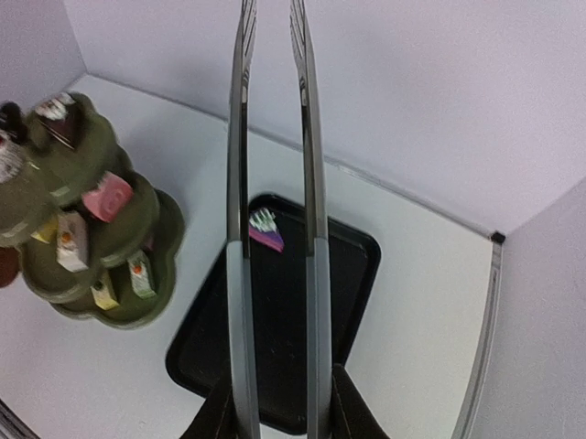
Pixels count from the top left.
how far away is point (x=288, y=378) from the camera in this shot
Tell me briefly.
=> Maybe 42.5 cm.
Distance of point (x=288, y=378) relative to point (x=94, y=68)? Tell me briefly.
=> 86.9 cm or so.
How far does point (x=104, y=415) lie from the point of view of this shot? Tell me briefly.
=> 35.7 cm or so.
Would point (x=298, y=337) be more than 20 cm from the camera in this shot? Write 1 for yes and 0 for no.
=> 1
Is it more than 20 cm from the camera to point (x=257, y=366)? Write 1 for yes and 0 for no.
=> 1
